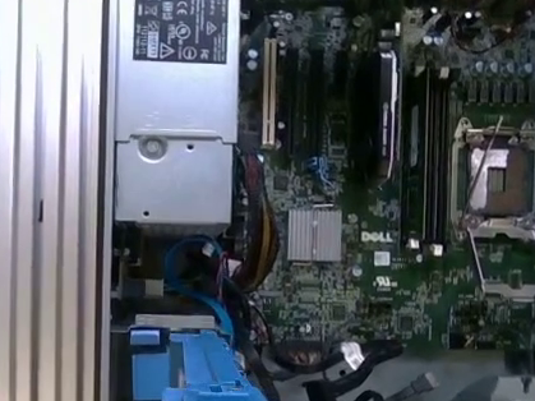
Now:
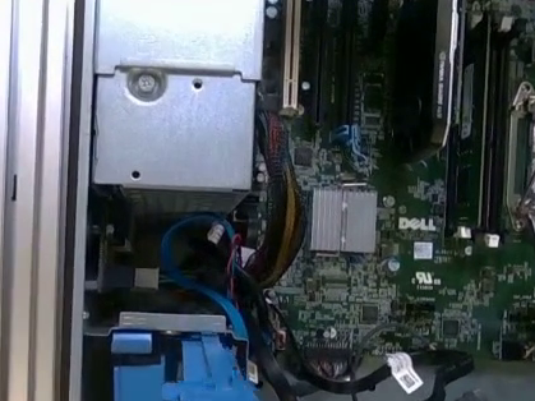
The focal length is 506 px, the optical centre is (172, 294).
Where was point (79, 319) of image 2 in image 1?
[107, 320]
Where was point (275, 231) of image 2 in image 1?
[254, 248]
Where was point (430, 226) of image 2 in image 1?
[388, 238]
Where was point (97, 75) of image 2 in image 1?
[117, 142]
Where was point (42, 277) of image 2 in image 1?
[66, 286]
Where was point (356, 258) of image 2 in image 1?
[326, 266]
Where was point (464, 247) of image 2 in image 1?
[415, 255]
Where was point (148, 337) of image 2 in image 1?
[157, 333]
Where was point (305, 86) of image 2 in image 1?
[281, 125]
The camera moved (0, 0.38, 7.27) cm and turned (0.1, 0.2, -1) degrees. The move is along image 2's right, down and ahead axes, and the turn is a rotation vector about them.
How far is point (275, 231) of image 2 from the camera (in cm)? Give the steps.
Match in image 1: (254, 248)
Lens distortion: small
With the camera's turn undone = (254, 248) rotated by (-0.1, -0.2, 1) degrees = (253, 250)
Shift in x = 253 − 275 = -22 px
Pixels from centre = 253 − 172 = 81 px
Depth = (focal length × move right − pixels from centre × move ahead) / shift = (506 × 0 − 81 × 7.27) / (-22) = (0 − 588.87) / (-22) = -588.87 / (-22) = 26.8 cm
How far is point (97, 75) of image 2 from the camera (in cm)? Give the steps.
Match in image 1: (117, 142)
Lens distortion: small
With the camera's turn undone = (117, 142) rotated by (-0.1, -0.2, 1) degrees = (118, 142)
Shift in y = 142 − 75 = 67 px
Pixels from centre = 142 − 294 = -152 px
Depth = (focal length × move down − pixels from centre × move ahead) / shift = (506 × 0.38 − (-152) × 7.27) / 67 = (192.28 − (-1105.04)) / 67 = 1297.32 / 67 = 19.4 cm
